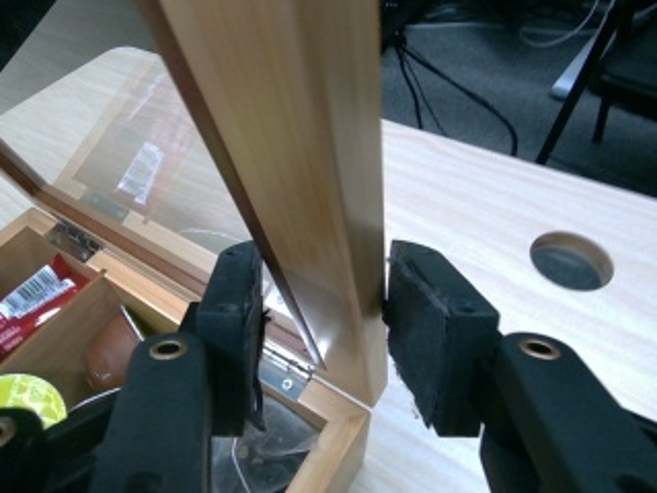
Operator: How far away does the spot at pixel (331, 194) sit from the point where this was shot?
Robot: Maybe 6.7 centimetres.
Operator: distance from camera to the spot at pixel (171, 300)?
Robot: Close to 20.8 centimetres.
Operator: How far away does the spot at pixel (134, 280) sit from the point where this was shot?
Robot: The depth is 21.6 centimetres.
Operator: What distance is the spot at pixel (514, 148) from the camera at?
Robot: Roughly 133.5 centimetres.
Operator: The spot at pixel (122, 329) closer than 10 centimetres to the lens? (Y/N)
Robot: N
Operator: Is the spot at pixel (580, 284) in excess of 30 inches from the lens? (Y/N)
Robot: N
